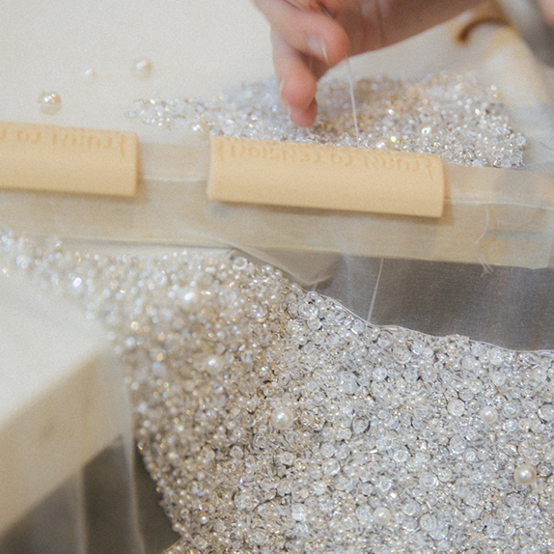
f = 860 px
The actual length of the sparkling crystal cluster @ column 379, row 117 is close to 14.0 cm.
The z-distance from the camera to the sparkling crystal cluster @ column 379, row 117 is 31.0 cm.
